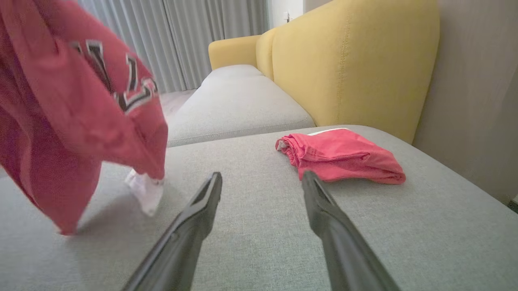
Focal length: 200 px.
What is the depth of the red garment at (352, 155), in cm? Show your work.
Actual span ≈ 16.3 cm
Edge pixels: (283, 152), (393, 157)
Span in pixels = √((393 − 283)² + (157 − 152)²) = 110 px
Distance = focal length × actual span / span in pixels = 200 × 16.3 / 110 = 29.6 cm
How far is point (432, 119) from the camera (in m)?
0.60
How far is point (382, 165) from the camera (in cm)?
26.2
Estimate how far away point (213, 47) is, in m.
2.56
